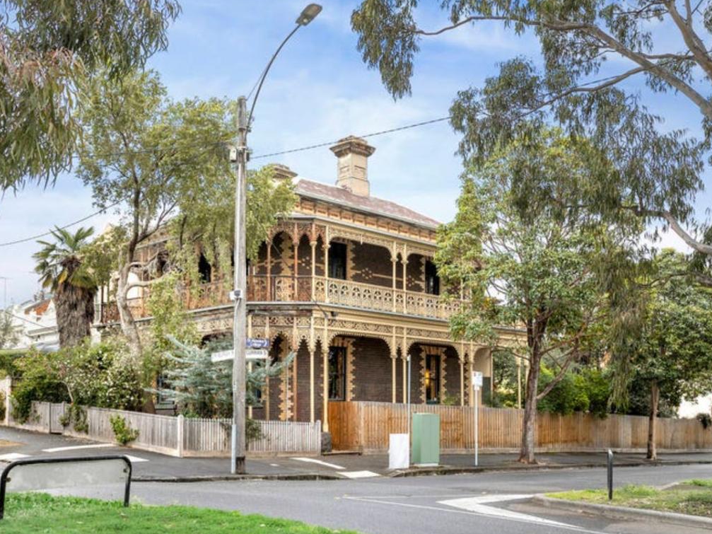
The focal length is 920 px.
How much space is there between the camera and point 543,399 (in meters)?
34.2

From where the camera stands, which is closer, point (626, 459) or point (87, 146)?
point (87, 146)

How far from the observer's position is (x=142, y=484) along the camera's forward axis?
1699cm

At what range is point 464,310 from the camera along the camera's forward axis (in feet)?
93.1

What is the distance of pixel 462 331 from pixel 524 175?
9.75 meters

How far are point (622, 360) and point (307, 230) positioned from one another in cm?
1315

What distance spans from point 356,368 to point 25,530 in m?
24.1

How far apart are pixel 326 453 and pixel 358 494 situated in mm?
10501

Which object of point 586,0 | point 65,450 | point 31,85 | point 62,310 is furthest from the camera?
point 62,310

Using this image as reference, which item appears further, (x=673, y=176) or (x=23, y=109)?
(x=673, y=176)

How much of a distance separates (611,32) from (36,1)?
37.7ft

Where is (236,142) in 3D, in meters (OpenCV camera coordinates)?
(-2.90, -3.02, 22.22)

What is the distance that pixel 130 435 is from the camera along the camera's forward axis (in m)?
23.9

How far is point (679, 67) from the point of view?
691 inches

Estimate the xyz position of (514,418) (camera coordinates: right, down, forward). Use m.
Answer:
(5.53, 5.29, 32.00)

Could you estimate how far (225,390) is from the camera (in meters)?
23.3

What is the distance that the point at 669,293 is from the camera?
106 feet

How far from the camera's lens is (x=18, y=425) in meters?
30.3

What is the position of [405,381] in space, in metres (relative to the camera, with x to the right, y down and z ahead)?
(1.84, 4.26, 34.06)

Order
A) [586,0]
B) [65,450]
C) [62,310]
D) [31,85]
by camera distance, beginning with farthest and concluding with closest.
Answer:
[62,310] → [65,450] → [586,0] → [31,85]

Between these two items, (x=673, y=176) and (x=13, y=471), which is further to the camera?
(x=673, y=176)

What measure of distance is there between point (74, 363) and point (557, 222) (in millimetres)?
15186

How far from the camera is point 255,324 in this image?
28.6 meters
